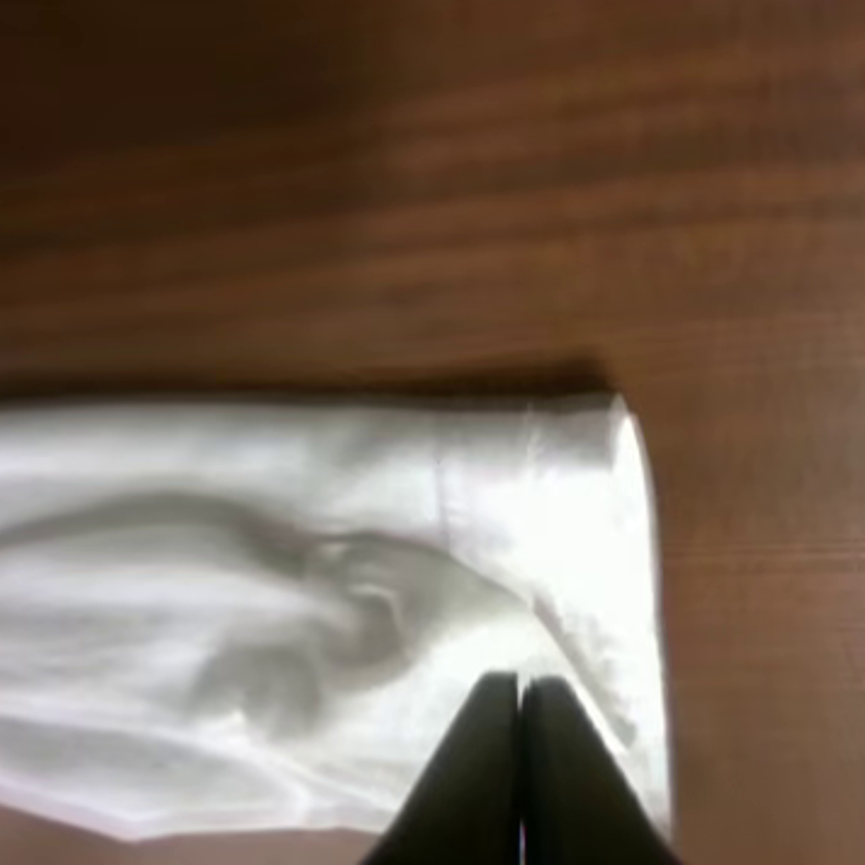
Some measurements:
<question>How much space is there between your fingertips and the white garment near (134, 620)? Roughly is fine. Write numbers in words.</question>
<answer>Sixteen centimetres</answer>
